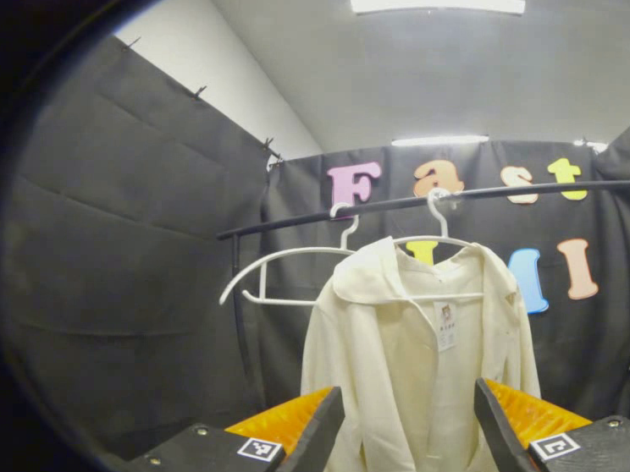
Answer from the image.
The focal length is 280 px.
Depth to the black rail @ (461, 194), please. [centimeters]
39.0

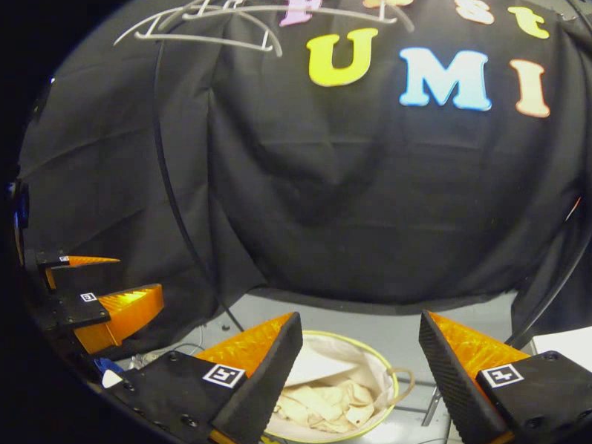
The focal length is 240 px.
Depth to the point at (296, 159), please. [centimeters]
80.6

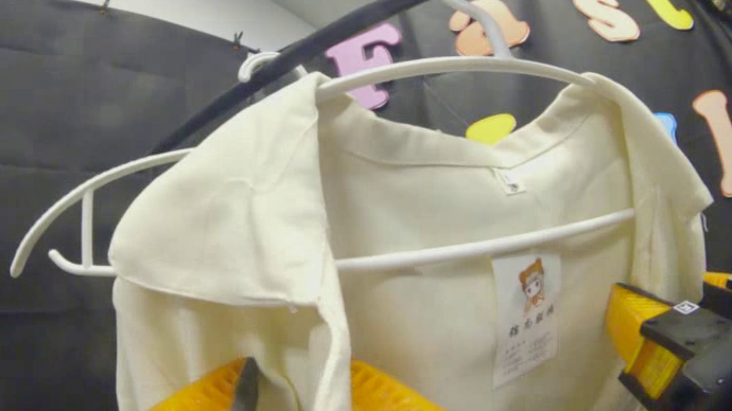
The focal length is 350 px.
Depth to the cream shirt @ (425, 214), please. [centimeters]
14.5

